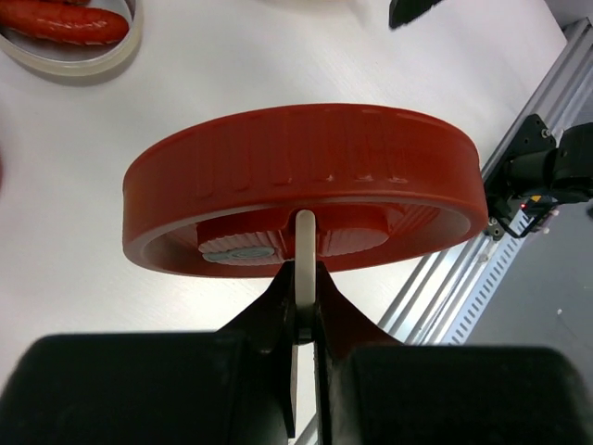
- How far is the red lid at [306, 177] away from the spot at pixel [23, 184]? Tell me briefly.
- Around 32.2cm, point to point.
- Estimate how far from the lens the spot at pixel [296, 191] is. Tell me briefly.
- I'd say 8.2cm.
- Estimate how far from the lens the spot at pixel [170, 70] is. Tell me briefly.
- I'd say 34.4cm.
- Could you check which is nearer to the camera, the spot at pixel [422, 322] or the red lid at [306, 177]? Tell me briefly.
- The red lid at [306, 177] is nearer.
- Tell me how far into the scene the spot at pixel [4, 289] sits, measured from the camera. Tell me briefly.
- Approximately 29.8cm.
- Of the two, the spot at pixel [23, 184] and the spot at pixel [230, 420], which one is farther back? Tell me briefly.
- The more distant is the spot at pixel [23, 184].
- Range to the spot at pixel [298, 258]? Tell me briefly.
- I'd say 10.9cm.
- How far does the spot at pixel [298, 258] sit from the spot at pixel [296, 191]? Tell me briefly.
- Somewhere around 3.2cm.
